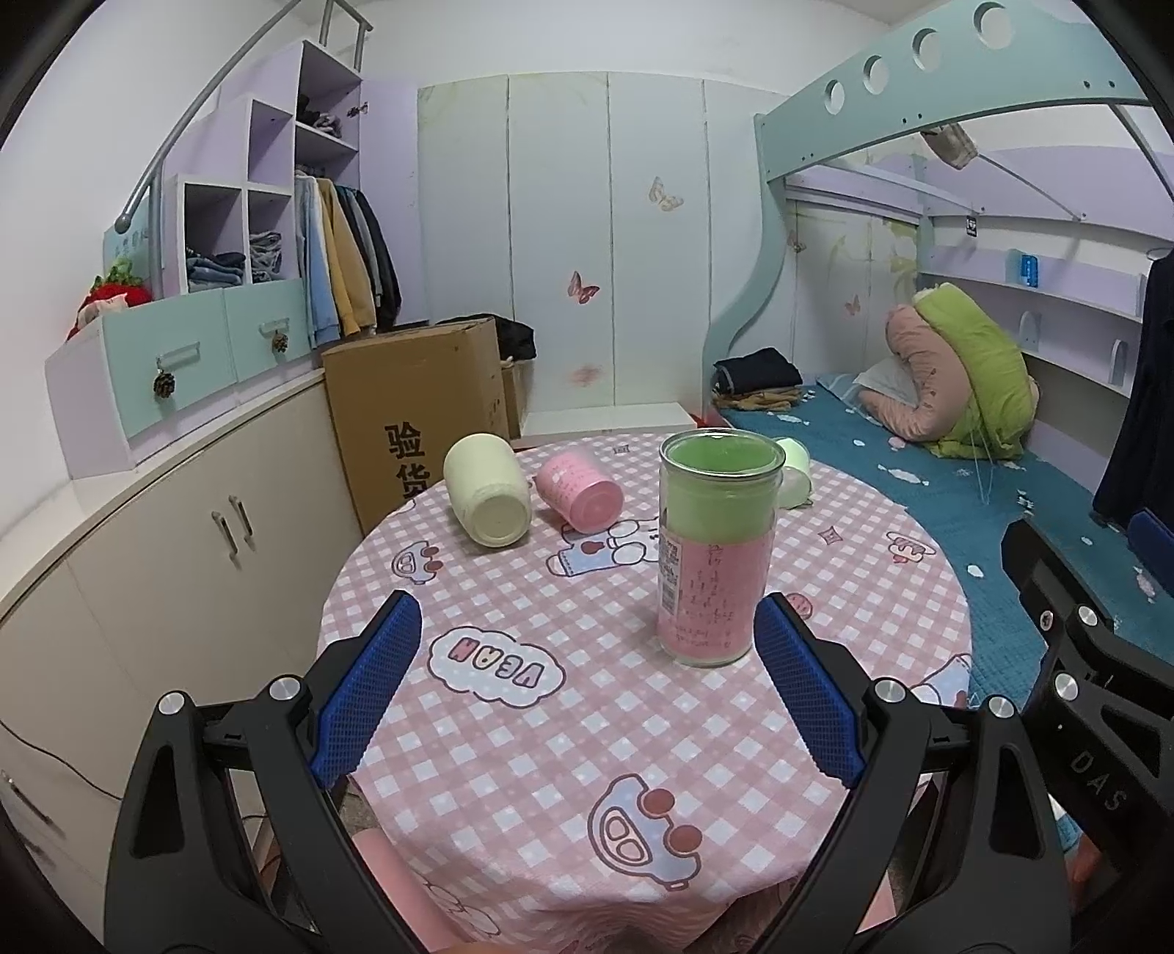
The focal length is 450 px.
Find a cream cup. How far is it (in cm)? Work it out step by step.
Position in the image: (489, 500)
Endpoints: (450, 507), (524, 475)
Span in the image = √((524 - 450)² + (507 - 475)²) = 81 px
Real span ≈ 7.2 cm
Depth = focal length × real span / span in the image = 450 × 7.2 / 81 = 40.0 cm
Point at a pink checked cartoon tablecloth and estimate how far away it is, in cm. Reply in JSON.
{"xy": [514, 734], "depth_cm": 22.2}
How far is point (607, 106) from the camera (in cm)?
135.1
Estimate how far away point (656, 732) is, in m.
0.218
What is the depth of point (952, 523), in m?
0.823
